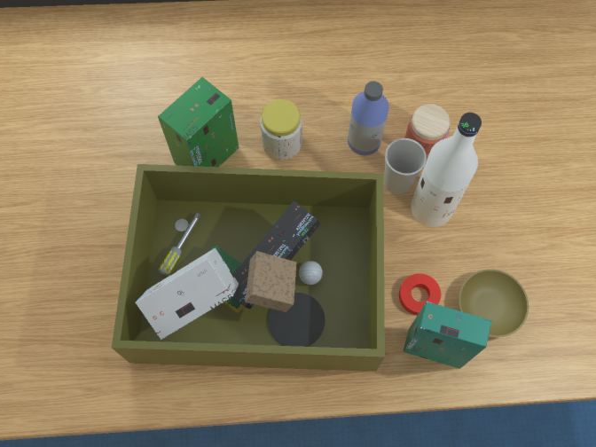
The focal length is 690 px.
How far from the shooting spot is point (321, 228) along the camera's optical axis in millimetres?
1217

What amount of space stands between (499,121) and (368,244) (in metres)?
0.36

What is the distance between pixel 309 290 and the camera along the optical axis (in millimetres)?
1175

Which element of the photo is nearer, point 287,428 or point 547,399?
point 547,399

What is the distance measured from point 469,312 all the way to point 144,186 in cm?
57.8

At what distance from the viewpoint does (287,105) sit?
3.930 ft

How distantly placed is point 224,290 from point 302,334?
0.18 meters

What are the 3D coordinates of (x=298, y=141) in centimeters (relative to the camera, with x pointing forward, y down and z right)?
(123.3, -14.6, 0.1)

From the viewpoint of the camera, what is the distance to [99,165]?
1266 millimetres

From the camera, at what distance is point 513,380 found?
1121mm

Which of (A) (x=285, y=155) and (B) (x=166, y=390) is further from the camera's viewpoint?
(A) (x=285, y=155)

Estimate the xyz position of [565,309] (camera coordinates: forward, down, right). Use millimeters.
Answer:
(1166, 146, 455)

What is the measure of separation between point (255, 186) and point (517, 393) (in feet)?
1.79

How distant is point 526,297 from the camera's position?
1.14 metres

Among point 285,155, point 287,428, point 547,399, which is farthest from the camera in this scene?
point 287,428

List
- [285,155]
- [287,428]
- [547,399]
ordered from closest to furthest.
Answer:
[547,399] < [285,155] < [287,428]

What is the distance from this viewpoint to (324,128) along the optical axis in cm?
129.6

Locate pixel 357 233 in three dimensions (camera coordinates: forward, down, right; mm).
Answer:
(1214, 18, 105)

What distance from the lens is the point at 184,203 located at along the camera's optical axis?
1.24 metres

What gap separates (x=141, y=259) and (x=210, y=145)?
0.728 feet

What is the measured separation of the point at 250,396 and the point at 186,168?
381 millimetres

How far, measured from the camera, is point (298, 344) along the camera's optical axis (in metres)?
1.14

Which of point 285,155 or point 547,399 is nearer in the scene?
point 547,399
